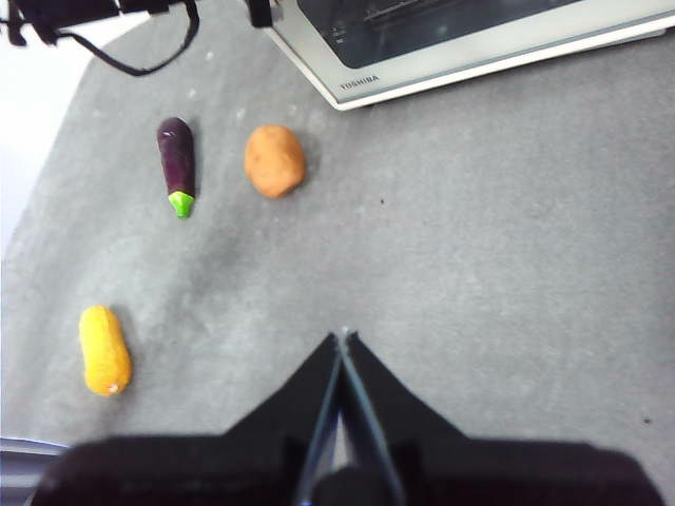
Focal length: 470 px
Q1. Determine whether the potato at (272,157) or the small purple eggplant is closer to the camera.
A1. potato

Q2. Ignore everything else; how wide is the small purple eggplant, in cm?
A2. 3.8

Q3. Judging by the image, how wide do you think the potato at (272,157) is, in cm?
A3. 6.3

